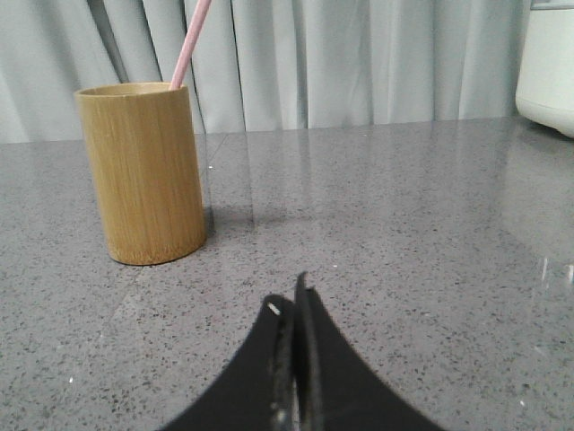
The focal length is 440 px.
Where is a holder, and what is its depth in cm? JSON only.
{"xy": [143, 172], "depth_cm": 31.9}
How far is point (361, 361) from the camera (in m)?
0.081
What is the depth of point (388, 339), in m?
0.250
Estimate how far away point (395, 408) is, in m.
0.065
